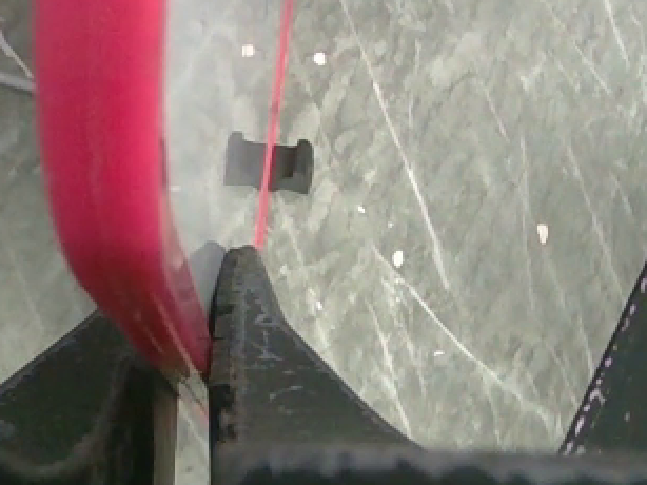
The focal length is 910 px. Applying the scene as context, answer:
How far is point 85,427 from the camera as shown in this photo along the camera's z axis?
76 mm

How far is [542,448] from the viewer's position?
0.448m

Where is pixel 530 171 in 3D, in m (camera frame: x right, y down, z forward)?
(0.103, -0.037, 0.469)

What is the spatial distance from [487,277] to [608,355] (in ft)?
0.316

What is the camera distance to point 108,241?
0.229 feet

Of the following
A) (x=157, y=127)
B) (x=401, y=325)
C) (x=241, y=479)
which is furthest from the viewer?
(x=401, y=325)

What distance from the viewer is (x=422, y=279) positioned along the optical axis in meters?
0.408

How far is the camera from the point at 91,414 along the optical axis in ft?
0.262

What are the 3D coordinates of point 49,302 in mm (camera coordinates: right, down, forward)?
(-88, 19, 288)

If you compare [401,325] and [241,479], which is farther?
[401,325]

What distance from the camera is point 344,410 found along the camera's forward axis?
0.277 ft

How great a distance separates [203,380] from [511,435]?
35.6cm

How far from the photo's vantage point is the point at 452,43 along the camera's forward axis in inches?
17.40

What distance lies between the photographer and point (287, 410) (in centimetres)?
8.4

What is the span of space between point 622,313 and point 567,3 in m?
0.173

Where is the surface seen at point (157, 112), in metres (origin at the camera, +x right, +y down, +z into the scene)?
(-0.012, -0.009, 0.065)

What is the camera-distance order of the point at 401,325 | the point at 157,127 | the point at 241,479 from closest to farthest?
the point at 241,479 < the point at 157,127 < the point at 401,325

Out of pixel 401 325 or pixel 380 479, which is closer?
pixel 380 479

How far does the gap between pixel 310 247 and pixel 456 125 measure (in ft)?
0.370

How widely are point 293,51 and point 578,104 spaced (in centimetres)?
20.2

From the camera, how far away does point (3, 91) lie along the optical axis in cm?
28.4

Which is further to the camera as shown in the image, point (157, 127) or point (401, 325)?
point (401, 325)

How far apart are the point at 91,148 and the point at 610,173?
0.488 meters
